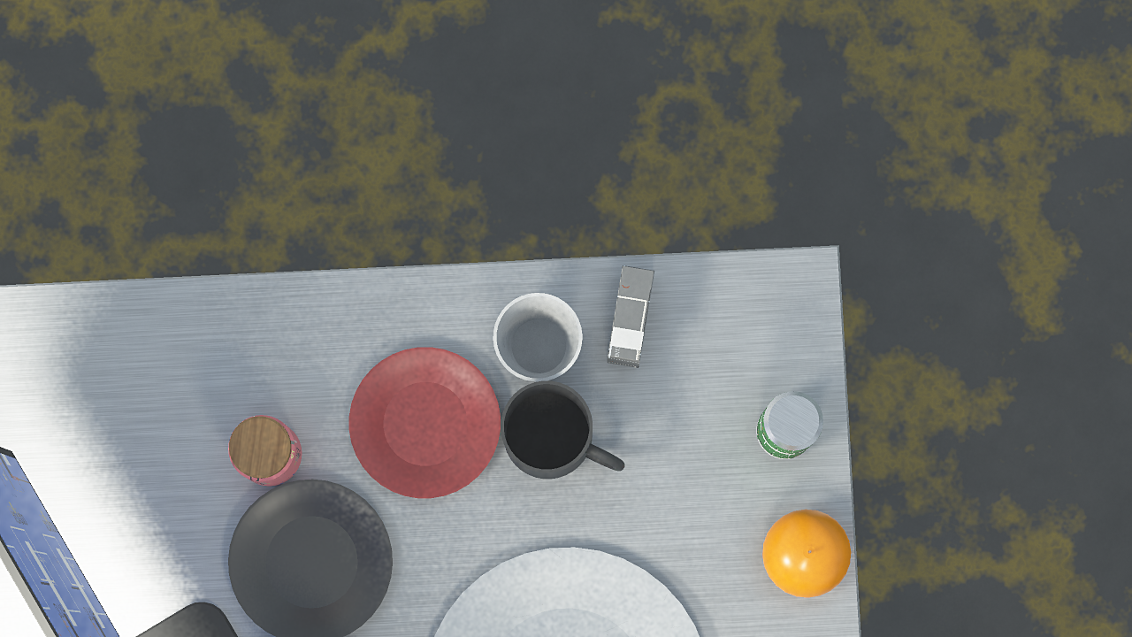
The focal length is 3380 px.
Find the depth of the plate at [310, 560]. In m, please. 3.12m.
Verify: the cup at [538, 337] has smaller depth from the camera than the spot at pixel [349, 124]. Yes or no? Yes.
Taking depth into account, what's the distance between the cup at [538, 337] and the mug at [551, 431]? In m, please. 0.09m.
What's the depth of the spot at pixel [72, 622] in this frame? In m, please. 2.76m.
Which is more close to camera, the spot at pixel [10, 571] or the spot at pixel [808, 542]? The spot at pixel [10, 571].
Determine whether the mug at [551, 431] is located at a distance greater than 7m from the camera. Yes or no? No.
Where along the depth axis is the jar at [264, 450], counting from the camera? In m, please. 3.03m.
